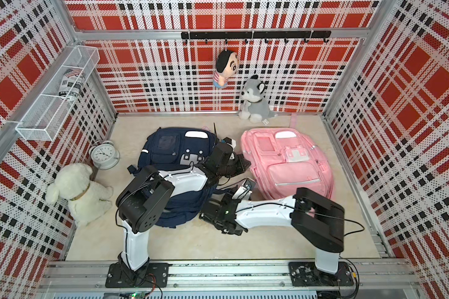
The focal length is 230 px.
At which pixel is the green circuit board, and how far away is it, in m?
(137, 297), 0.705 m
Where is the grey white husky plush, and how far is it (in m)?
(254, 103), 1.115 m
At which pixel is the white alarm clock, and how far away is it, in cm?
(105, 156), 101.2 cm
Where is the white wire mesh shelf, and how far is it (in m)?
(42, 121), 0.694 m
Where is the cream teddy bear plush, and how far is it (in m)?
(87, 201), 0.814 m
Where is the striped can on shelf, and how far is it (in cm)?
(72, 81), 76.3 cm
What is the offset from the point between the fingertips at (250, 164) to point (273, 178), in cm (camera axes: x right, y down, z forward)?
8.7, 5.2, -1.7
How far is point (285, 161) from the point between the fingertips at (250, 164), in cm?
17.2
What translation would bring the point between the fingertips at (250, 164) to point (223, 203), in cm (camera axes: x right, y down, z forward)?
-11.3, 12.5, -10.8
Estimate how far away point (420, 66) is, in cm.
71.1
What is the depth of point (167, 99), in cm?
123.0
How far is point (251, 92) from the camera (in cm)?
108.7
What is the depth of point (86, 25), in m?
0.896
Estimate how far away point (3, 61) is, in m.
0.618
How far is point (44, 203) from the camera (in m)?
0.761
